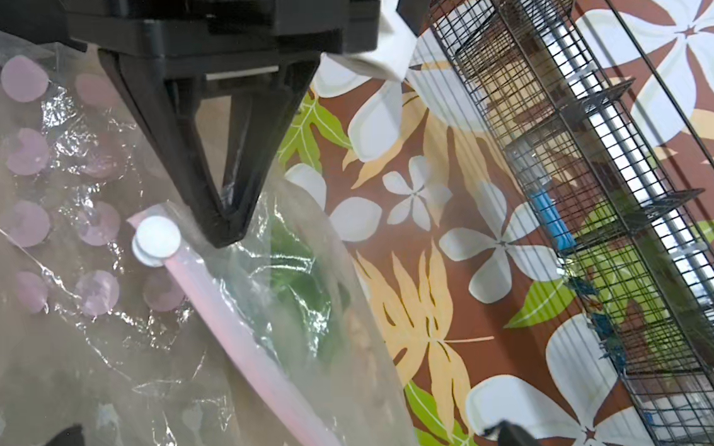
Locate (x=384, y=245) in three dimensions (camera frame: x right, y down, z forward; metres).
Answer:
(0.033, 0.031, 0.643)

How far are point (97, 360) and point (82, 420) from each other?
0.036 m

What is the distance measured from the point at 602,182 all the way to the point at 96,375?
0.545 metres

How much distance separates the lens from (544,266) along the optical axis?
0.581 metres

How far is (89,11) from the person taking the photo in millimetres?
117

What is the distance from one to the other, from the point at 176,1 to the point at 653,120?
0.567 metres

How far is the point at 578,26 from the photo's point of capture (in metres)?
0.531

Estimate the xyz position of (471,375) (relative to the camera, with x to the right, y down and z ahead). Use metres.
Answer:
(0.147, 0.191, 0.612)

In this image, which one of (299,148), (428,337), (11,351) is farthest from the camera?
(299,148)

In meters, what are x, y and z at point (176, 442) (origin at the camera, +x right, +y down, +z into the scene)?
(-0.130, 0.146, 0.289)

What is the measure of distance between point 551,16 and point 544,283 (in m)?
0.301

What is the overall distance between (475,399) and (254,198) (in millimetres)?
538

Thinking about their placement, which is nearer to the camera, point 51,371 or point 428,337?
point 51,371

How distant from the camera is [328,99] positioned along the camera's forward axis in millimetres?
663

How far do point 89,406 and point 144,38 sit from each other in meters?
0.234

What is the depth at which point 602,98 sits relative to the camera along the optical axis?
1.719 ft

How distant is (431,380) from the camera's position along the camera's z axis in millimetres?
629

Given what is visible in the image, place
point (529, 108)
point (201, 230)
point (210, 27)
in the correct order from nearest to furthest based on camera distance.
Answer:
1. point (210, 27)
2. point (201, 230)
3. point (529, 108)

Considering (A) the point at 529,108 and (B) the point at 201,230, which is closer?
(B) the point at 201,230

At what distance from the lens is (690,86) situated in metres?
0.523

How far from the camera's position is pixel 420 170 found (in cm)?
62.3

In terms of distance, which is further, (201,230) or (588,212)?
(588,212)

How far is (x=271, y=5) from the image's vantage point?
10.1cm
